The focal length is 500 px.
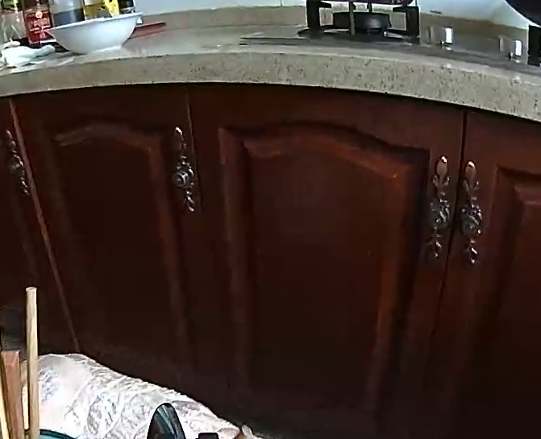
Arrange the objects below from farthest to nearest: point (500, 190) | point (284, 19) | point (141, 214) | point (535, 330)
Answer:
1. point (284, 19)
2. point (141, 214)
3. point (535, 330)
4. point (500, 190)

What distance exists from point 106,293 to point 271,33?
63.2 centimetres

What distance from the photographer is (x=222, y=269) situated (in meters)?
0.86

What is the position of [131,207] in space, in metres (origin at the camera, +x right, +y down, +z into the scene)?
(-0.249, -0.025, 0.882)

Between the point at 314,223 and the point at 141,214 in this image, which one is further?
the point at 141,214

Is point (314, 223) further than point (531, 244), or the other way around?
point (314, 223)

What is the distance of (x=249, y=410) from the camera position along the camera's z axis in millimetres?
1006

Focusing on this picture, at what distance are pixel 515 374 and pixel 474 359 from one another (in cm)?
7.7

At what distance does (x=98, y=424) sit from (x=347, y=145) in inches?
19.03

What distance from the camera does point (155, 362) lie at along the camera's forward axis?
105.7 centimetres

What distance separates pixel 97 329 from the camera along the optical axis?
109.0 centimetres

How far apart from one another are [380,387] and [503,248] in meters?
0.35

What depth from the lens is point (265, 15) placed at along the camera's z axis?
1178mm

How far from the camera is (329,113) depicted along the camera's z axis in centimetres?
67.1

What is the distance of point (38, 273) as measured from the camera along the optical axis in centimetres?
108.6

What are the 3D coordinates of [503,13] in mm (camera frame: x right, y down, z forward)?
(540, -487, 978)

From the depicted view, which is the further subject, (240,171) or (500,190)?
(240,171)

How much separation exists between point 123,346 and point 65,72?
0.63 metres

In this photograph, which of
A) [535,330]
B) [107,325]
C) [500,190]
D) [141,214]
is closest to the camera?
[500,190]

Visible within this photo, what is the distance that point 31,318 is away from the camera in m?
0.24

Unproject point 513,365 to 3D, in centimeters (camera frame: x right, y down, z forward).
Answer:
(39.8, 20.7, 70.7)

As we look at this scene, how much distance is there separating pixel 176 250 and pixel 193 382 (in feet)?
1.09

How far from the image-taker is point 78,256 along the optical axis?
1003 mm
